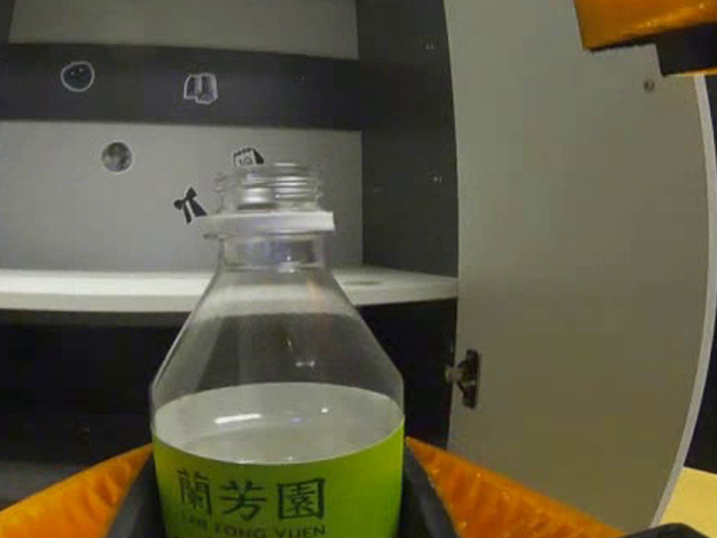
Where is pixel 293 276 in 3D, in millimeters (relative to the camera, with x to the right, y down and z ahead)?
(-14, 2, 120)

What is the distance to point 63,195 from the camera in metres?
0.599

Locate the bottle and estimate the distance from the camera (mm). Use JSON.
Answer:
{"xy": [279, 457], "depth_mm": 103}

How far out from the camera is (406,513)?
4.92 inches

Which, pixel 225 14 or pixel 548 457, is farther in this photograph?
pixel 225 14

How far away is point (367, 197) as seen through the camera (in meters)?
0.735

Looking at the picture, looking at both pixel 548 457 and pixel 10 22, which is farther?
pixel 10 22

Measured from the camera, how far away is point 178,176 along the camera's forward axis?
65.4cm

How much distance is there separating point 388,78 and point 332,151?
144mm

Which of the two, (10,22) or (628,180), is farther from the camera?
(10,22)

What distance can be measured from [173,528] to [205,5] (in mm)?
728

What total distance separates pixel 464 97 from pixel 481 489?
436mm

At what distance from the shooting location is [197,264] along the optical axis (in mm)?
678

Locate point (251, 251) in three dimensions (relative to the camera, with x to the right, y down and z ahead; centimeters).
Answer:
(-2.4, -0.4, 11.9)

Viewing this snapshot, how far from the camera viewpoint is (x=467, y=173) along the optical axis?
0.485m

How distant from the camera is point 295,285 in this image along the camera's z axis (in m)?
0.120

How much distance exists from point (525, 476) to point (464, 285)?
0.206 m

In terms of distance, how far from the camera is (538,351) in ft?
1.350
